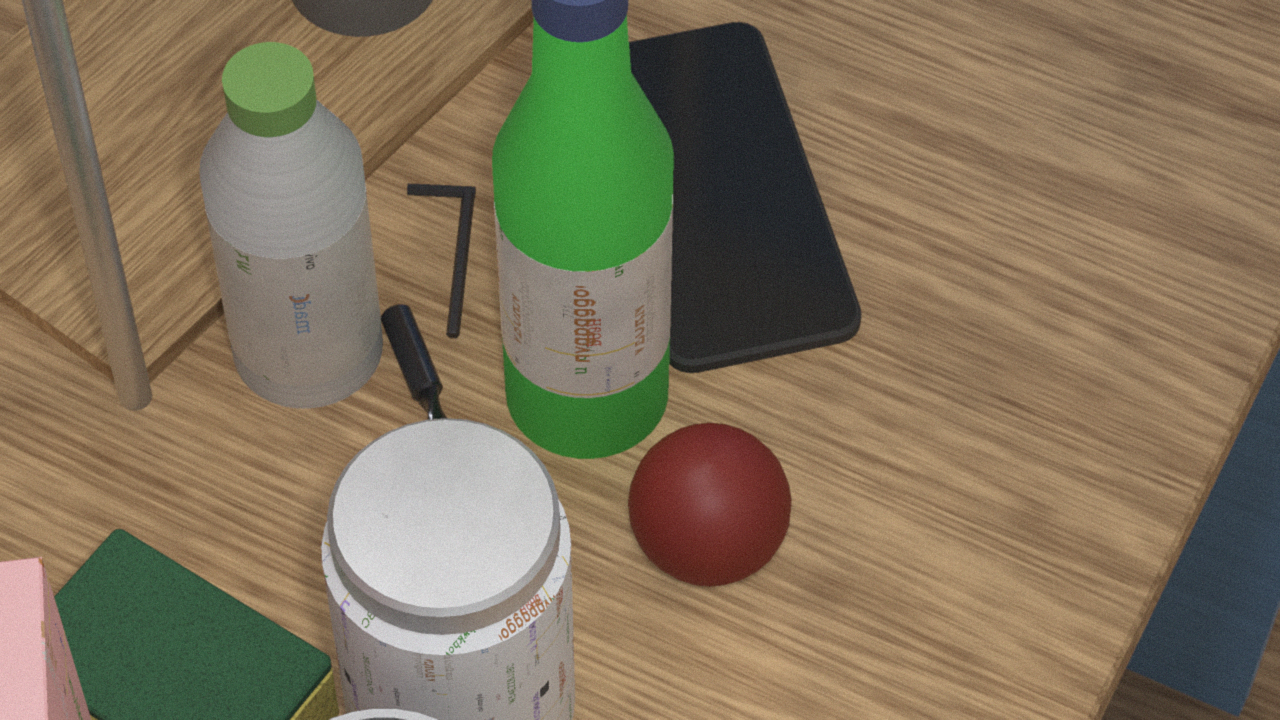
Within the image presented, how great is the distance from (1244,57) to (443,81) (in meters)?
0.317

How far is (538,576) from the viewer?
3.110ft

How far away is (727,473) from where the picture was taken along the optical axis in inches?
41.26

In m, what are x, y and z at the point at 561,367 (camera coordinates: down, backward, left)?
(0.003, -1.071, 0.027)

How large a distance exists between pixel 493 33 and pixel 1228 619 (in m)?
0.808

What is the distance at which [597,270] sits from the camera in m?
1.023

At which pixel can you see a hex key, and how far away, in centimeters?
[461,244], 116.6 centimeters

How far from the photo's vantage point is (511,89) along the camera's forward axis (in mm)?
1215

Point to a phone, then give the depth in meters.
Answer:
(741, 206), 1.172 meters

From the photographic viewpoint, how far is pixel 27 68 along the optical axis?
3.960 feet

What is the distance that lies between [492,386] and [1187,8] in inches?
12.96

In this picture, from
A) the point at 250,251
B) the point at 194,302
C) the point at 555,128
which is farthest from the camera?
the point at 194,302

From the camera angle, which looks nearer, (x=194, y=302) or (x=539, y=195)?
(x=539, y=195)

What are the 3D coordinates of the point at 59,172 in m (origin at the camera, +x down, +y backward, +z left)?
(-0.071, -1.178, 0.221)

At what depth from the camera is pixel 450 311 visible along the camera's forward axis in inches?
45.26

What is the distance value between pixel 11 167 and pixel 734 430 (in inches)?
12.24

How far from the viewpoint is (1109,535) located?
3.610 feet

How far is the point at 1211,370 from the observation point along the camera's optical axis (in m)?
1.140

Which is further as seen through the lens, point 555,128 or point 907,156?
point 907,156
